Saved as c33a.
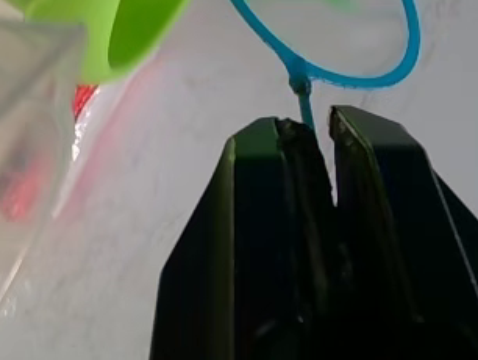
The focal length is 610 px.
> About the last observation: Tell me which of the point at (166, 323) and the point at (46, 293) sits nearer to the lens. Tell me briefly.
the point at (166, 323)
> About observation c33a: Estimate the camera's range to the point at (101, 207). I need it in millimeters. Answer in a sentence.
The camera is 702 millimetres from the point at (101, 207).
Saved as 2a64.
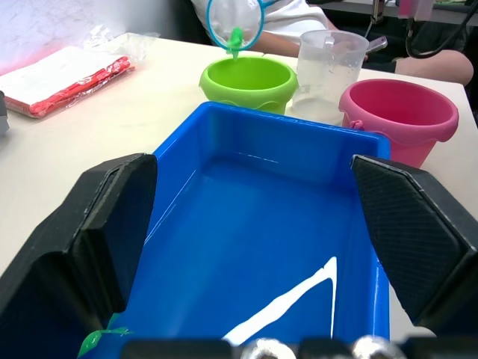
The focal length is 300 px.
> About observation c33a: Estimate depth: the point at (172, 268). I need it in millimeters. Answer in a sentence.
It's roughly 68 millimetres from the lens.
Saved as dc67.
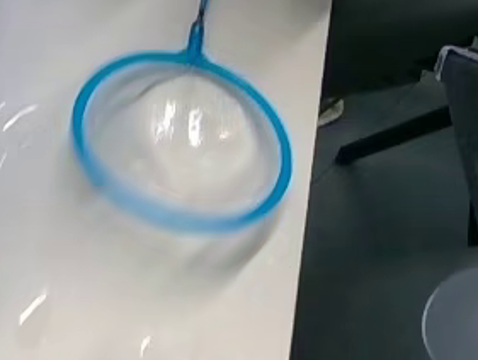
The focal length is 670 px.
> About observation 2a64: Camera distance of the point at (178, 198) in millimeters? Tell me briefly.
About 299 millimetres from the camera.
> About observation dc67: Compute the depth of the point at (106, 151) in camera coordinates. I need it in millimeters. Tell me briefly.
Maybe 224 millimetres.
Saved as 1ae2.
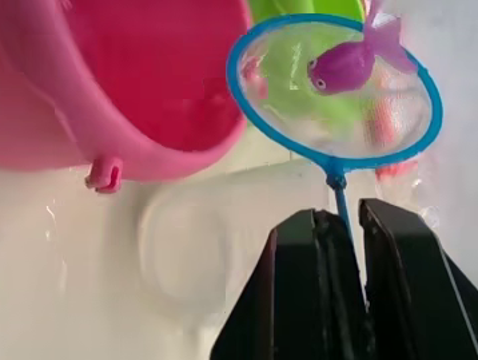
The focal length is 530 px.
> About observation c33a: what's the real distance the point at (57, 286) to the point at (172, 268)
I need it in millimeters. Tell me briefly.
Best guess: 666 millimetres.
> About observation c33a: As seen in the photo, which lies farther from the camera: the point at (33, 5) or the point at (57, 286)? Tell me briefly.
The point at (57, 286), I'd say.
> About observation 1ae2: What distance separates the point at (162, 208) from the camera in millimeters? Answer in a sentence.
I'd say 299 millimetres.
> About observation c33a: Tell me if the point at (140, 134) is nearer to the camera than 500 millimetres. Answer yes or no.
No.
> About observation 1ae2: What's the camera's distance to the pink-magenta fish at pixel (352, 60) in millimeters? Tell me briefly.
Estimated at 177 millimetres.
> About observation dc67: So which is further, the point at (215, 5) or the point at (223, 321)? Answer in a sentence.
The point at (215, 5), it's more distant.
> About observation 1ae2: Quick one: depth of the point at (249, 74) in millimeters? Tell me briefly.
174 millimetres or so.
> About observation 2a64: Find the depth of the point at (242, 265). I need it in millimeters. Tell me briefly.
Depth: 244 millimetres.
